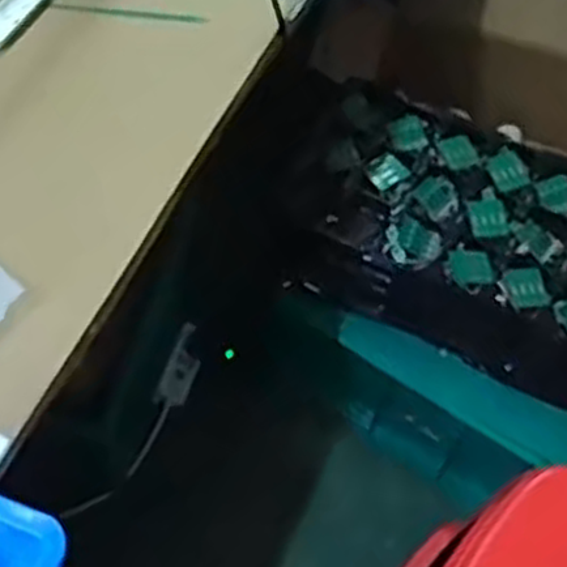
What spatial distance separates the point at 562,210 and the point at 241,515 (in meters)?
0.651

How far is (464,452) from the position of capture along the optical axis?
4.396 feet

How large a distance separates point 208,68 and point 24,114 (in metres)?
0.180

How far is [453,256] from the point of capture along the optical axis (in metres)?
1.219

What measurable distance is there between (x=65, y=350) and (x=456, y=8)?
3.646 feet

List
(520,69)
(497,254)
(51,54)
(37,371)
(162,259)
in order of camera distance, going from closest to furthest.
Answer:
(37,371), (51,54), (497,254), (162,259), (520,69)

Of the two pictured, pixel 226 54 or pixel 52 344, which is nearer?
pixel 52 344

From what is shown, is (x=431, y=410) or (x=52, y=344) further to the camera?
(x=431, y=410)

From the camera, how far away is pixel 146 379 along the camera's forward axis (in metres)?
1.439

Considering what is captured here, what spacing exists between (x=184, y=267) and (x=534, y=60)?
2.301 ft

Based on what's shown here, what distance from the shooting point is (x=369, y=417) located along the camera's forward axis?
4.790ft

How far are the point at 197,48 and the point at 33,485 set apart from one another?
713mm

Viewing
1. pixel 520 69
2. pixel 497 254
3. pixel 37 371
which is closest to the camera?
pixel 37 371

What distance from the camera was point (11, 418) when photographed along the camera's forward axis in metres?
0.696

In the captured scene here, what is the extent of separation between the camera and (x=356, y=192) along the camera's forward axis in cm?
125.1

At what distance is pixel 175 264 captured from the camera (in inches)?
57.53

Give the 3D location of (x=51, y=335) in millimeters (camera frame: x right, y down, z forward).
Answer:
(-178, 39, 725)

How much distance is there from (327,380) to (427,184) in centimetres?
36.6

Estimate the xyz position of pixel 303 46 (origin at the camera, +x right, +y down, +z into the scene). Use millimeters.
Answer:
(32, -377, 1484)

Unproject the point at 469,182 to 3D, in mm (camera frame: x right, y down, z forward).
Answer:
(254, -139, 1288)

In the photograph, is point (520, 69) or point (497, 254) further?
point (520, 69)

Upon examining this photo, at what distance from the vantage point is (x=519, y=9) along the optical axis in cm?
157.2

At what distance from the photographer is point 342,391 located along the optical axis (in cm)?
146.8
